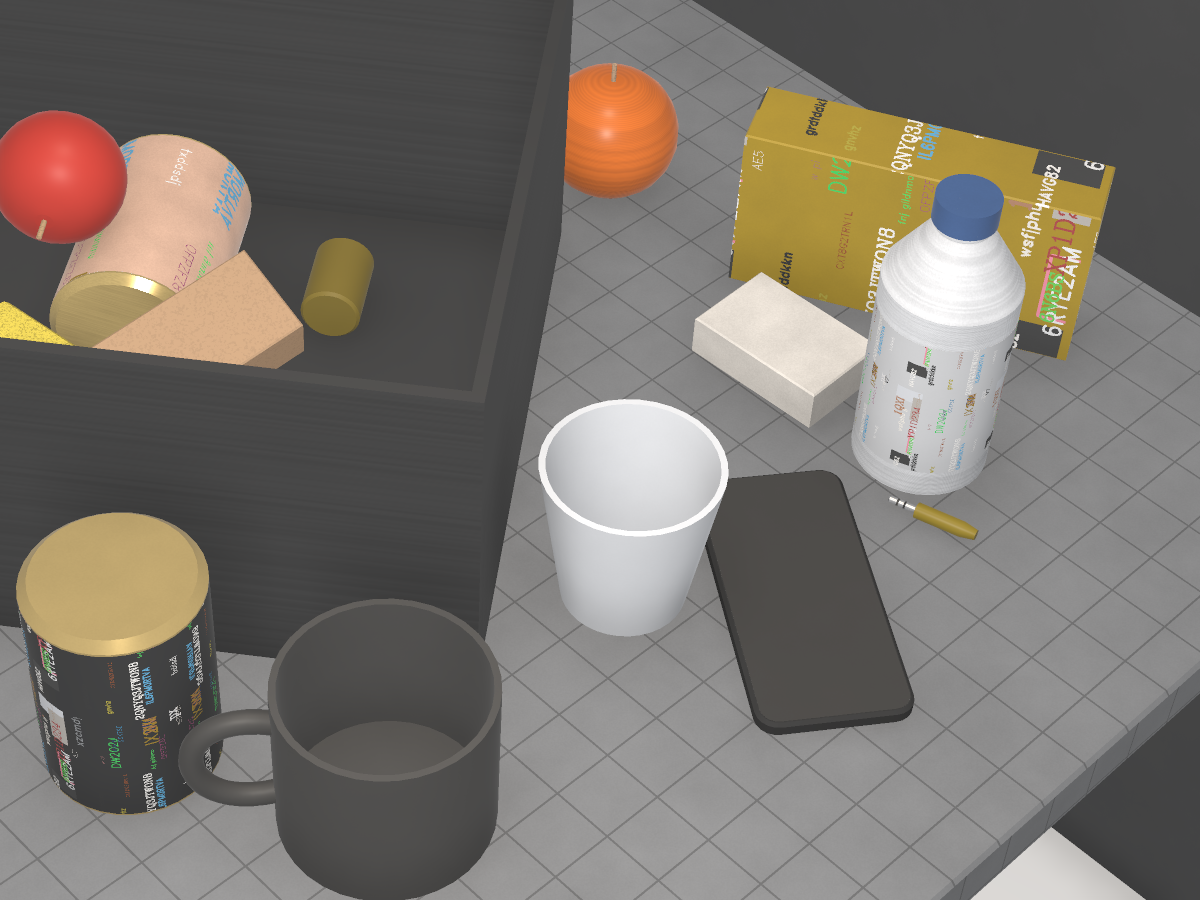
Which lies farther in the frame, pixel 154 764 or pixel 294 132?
pixel 294 132

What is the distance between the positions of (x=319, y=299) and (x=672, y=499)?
0.213m

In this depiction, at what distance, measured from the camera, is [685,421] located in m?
1.094

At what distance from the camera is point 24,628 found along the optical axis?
3.173ft

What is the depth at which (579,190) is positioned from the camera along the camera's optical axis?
4.265 feet

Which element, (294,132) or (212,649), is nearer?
(212,649)

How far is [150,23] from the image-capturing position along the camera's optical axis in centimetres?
122.1

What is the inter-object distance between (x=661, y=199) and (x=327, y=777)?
46.7 cm

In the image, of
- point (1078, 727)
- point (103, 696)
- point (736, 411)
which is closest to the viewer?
point (103, 696)

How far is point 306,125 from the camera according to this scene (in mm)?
1255

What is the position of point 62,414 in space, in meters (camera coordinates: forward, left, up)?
(0.994, 0.213, 0.014)

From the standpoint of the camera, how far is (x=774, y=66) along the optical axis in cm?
140.4

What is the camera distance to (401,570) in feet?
3.407

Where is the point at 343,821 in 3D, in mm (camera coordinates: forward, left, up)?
(969, 99, -144)

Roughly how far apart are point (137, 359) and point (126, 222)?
0.701ft

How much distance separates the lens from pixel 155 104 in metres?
1.256

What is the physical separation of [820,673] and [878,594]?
0.055 meters

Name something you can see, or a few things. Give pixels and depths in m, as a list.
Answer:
- bottle (939,344): 1.110 m
- box (782,348): 1.210 m
